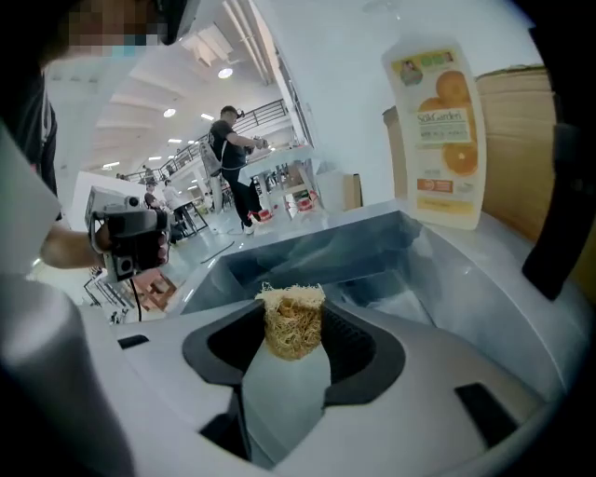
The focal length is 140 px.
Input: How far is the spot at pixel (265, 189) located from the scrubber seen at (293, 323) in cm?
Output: 120.9 cm
